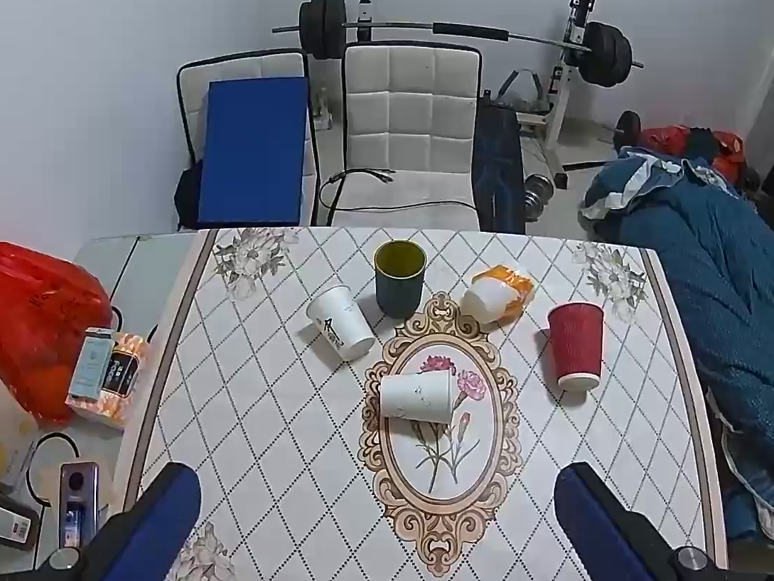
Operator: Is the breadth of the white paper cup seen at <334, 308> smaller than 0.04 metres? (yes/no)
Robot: no
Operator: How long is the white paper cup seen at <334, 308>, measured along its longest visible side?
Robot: 0.102 metres
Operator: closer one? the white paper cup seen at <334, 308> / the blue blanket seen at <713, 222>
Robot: the white paper cup
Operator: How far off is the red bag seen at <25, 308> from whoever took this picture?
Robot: 0.488 metres
